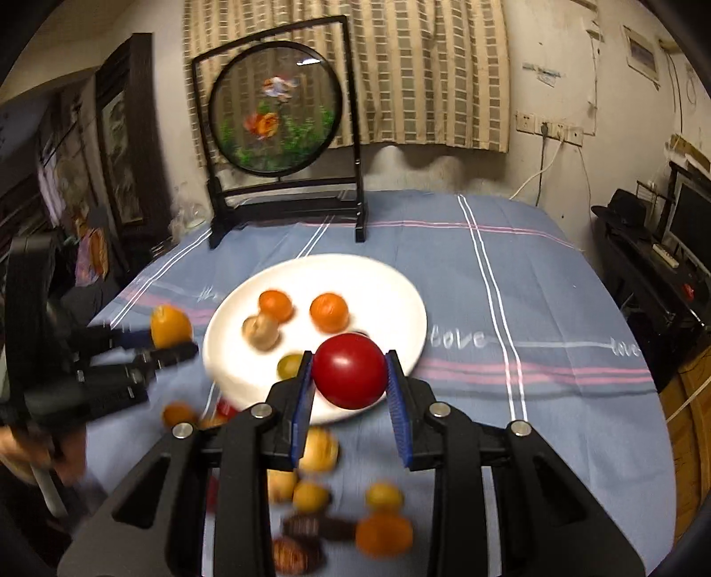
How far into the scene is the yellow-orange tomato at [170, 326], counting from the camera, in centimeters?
The camera is 17.1 cm from the yellow-orange tomato at [170, 326].
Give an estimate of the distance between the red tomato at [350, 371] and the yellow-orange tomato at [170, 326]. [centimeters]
15.3 cm or so.
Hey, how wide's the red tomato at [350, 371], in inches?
Maybe 1.2 in.
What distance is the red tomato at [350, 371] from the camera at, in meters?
It's about 0.099 m away.
